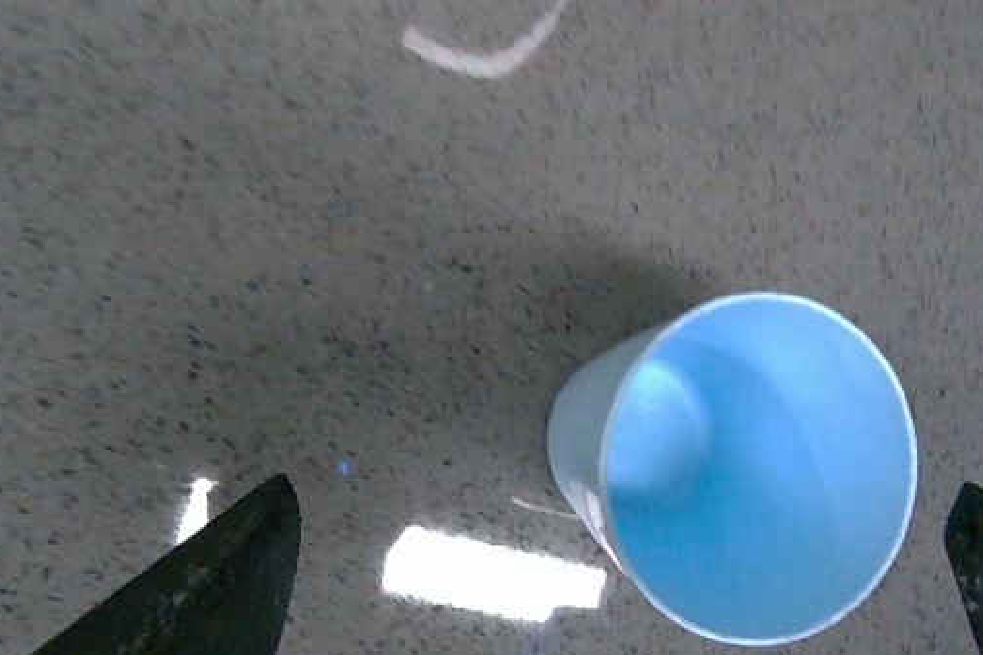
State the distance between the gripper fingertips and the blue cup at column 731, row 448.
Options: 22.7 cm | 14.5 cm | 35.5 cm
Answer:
14.5 cm
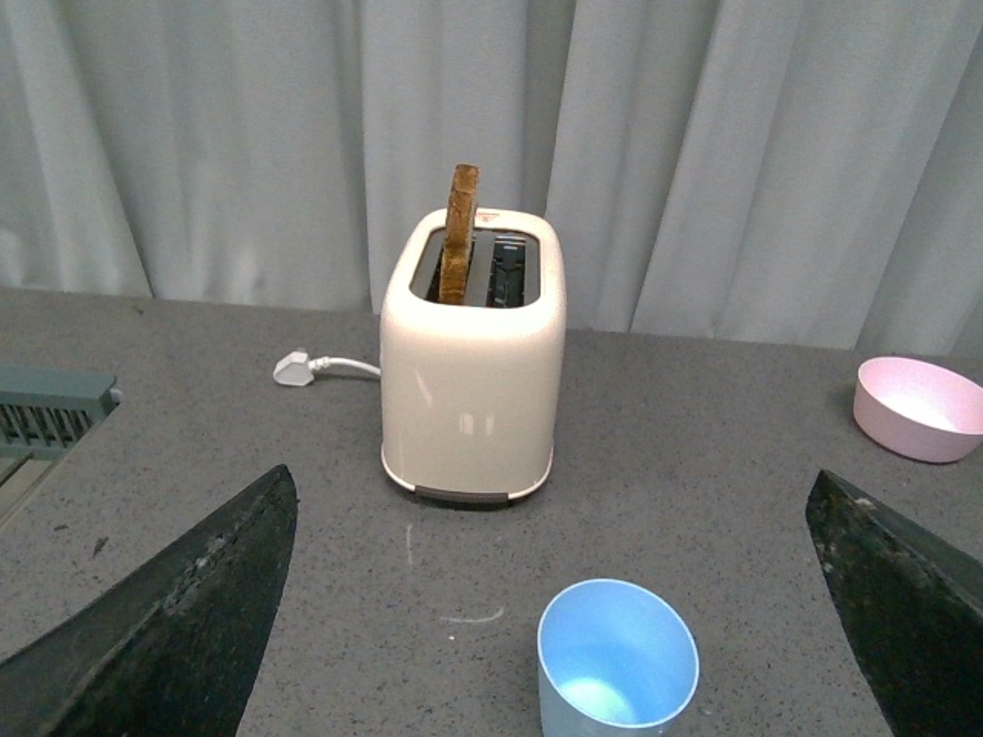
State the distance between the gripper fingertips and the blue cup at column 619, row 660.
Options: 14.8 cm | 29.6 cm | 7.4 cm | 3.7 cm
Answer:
29.6 cm
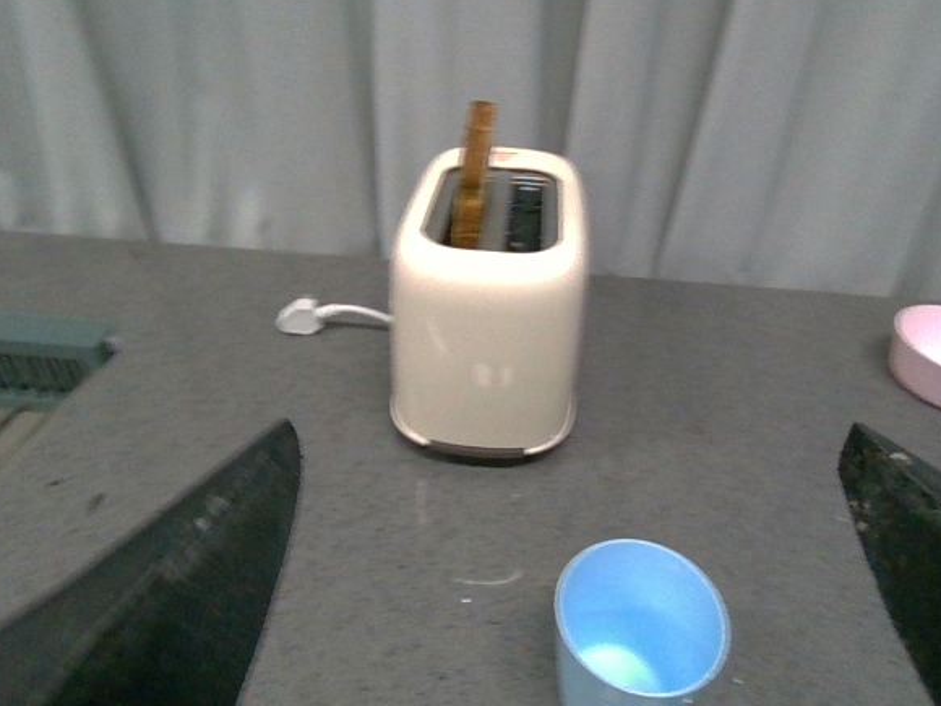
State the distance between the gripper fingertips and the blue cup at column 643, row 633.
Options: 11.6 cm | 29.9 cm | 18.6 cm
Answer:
29.9 cm
